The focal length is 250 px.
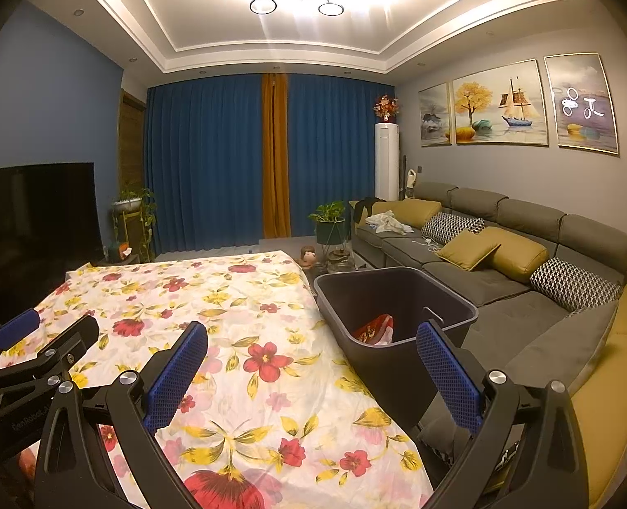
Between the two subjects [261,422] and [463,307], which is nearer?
[261,422]

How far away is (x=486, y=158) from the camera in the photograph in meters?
1.939

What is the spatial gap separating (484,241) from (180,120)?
3634 mm

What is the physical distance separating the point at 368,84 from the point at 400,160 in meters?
1.275

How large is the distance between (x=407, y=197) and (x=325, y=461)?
352.5 centimetres

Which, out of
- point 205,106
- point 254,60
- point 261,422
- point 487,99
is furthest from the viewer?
point 205,106

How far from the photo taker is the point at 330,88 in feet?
9.987

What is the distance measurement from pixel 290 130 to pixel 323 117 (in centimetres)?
50.4

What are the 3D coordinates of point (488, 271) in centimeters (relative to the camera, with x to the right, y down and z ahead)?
(121.2, 11.7, 146.4)

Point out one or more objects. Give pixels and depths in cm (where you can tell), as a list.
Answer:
- potted plant (329,224): 154.5 cm
- red snack wrapper (375,329): 48.5 cm
- grey sofa (531,218)
- dark grey bin (395,310)

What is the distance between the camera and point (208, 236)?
323.6 cm

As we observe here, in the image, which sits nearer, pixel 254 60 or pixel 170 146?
pixel 254 60

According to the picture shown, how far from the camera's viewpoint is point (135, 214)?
196.5 centimetres

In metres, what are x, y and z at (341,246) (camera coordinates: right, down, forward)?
(0.179, -0.052, 1.613)

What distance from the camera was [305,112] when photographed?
121.38 inches

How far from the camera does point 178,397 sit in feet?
0.246

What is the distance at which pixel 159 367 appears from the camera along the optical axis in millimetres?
72

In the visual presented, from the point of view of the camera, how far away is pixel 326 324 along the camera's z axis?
41.5 cm
